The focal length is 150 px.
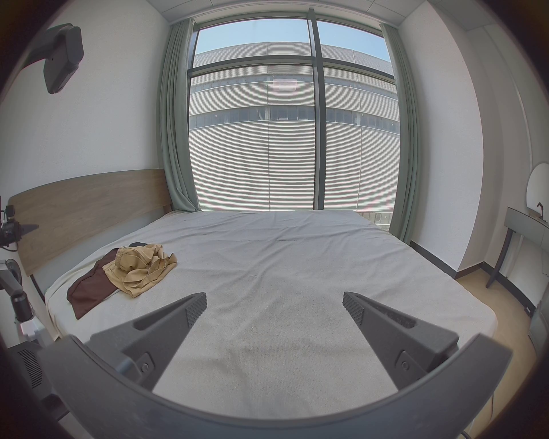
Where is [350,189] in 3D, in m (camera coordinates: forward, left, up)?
(1.429, -0.792, 0.316)

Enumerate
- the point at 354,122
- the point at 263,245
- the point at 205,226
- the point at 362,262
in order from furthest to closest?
the point at 354,122 > the point at 205,226 > the point at 263,245 > the point at 362,262

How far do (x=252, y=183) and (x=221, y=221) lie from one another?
1.898 feet

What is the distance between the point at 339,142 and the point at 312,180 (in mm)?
481

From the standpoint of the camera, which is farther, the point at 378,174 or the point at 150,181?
the point at 378,174

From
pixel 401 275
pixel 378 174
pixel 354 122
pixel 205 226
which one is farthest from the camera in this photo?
pixel 378 174

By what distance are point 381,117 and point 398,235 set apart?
4.375 ft

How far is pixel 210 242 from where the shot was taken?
2.574ft

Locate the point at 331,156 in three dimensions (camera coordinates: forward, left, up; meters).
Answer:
(1.344, -0.566, 0.621)

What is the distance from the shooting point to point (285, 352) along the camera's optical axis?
0.260 m

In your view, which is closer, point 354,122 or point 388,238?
point 388,238

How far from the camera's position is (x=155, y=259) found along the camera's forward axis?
0.500 meters

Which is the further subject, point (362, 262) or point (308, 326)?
point (362, 262)

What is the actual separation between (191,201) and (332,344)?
162.5 centimetres

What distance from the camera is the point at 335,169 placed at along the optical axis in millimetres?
1380

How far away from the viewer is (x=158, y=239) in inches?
30.85

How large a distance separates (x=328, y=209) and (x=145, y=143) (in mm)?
1973

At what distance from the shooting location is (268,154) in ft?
4.714

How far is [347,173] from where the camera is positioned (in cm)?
138.3

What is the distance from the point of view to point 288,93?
4.135ft

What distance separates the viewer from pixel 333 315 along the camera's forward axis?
0.344 metres

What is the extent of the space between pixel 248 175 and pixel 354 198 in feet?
3.760

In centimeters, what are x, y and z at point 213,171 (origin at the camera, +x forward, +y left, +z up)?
(145.3, 64.0, 50.8)
